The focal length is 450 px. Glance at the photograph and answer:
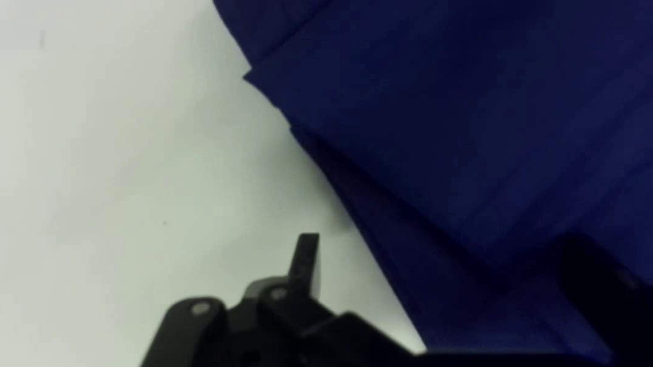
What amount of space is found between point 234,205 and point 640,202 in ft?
0.498

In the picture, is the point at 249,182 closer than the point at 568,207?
No

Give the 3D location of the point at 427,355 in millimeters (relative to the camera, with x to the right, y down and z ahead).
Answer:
(19, 33, 84)

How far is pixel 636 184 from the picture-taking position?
0.476 feet

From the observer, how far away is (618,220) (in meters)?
0.147

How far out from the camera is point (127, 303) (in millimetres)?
210

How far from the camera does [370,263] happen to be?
186 mm

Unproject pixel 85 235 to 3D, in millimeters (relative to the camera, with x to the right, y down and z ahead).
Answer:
(-107, 24, 207)

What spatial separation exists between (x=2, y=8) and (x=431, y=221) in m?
0.194

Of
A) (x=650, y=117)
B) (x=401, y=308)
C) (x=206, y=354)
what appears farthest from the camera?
(x=401, y=308)

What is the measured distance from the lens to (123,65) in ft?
0.623

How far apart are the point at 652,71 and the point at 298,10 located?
0.376 ft

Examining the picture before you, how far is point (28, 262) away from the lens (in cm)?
21.5

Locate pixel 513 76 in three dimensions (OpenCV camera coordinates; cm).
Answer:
(6.0, -3.5, 14.2)

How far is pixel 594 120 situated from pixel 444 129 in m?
0.048

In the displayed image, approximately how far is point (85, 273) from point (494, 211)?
0.591 feet

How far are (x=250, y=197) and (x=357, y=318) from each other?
0.339 feet

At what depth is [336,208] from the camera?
18.4 centimetres

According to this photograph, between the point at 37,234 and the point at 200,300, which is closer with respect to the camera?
the point at 200,300

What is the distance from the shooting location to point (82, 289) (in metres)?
0.213

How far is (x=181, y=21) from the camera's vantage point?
0.182 m

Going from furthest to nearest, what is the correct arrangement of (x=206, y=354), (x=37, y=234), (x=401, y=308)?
(x=37, y=234)
(x=401, y=308)
(x=206, y=354)

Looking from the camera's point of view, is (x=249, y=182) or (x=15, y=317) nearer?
(x=249, y=182)
